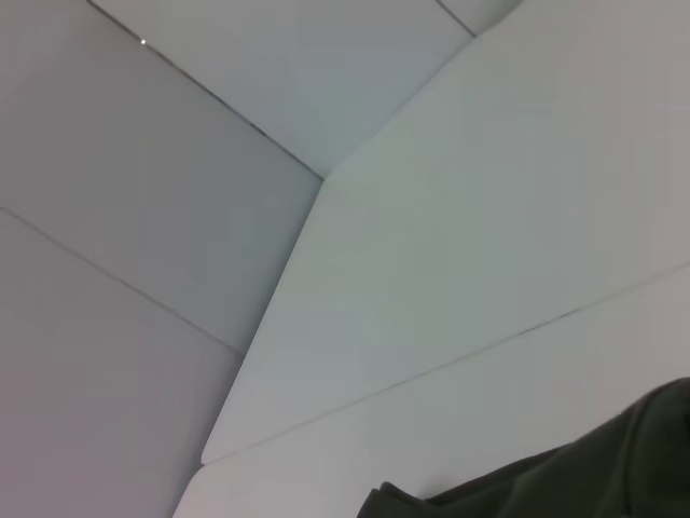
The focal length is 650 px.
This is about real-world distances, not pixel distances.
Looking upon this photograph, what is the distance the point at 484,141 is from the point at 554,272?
0.279 metres

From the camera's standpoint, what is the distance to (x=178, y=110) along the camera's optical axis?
3.562 feet

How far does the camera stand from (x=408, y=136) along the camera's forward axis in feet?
3.114

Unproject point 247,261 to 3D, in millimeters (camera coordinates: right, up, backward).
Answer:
(-168, -1, -1058)

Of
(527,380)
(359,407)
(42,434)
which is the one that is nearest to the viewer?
(527,380)

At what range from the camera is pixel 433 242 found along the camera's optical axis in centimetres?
66.5

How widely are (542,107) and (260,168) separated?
0.616 meters

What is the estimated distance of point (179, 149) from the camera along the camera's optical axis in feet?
3.477

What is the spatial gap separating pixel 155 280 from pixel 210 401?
0.193m

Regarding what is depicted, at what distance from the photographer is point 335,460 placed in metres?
0.567

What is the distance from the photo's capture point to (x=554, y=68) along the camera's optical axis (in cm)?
66.6

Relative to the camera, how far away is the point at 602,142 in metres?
0.512

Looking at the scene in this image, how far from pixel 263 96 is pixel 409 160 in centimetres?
35.2

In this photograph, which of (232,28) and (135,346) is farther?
(232,28)

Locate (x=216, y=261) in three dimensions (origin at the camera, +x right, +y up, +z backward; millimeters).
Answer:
(-211, -1, -1023)

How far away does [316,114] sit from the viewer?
111.2 centimetres

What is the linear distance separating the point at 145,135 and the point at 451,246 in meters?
0.612

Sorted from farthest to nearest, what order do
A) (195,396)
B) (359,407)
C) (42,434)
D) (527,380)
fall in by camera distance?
(195,396), (42,434), (359,407), (527,380)

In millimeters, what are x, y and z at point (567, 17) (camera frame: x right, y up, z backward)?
(234, 263, -714)

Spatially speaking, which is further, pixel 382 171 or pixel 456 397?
pixel 382 171

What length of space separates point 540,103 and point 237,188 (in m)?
0.591

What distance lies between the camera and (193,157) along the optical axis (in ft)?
3.512
